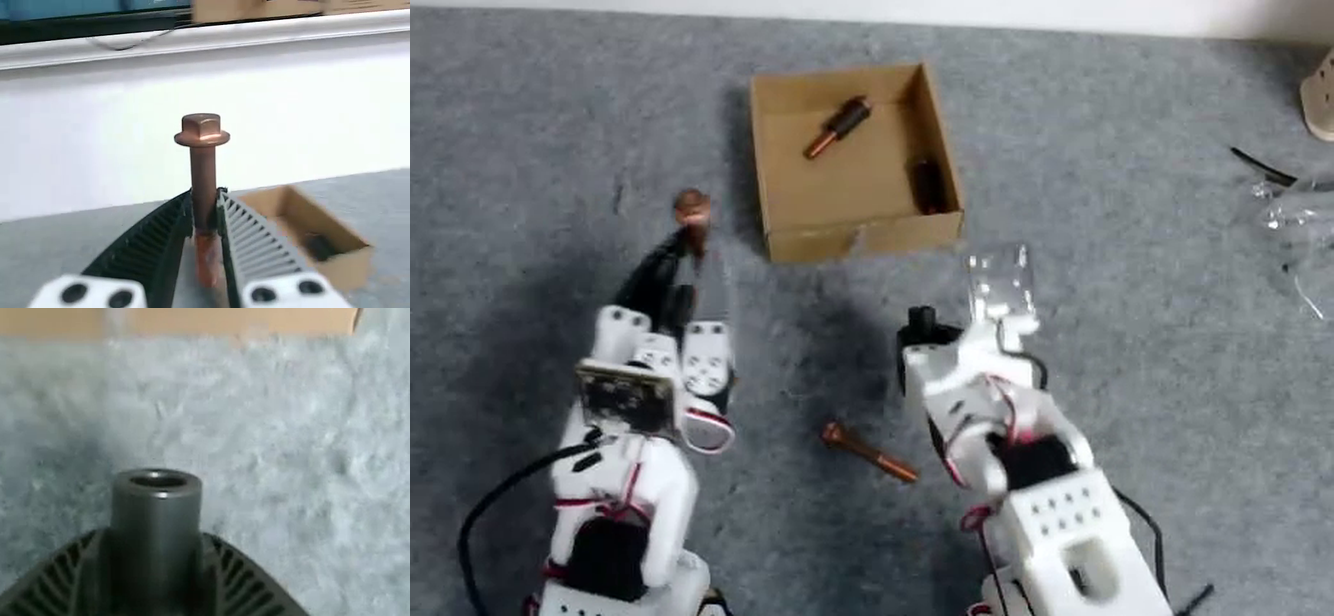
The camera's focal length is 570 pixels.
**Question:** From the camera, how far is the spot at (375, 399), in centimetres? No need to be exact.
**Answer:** 20

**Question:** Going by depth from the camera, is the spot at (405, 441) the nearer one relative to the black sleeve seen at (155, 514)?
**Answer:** nope

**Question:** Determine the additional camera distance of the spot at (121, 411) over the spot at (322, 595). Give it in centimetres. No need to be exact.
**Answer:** 3

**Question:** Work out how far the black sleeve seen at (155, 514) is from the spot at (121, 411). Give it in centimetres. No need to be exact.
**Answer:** 10

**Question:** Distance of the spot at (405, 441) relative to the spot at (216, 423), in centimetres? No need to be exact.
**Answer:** 6

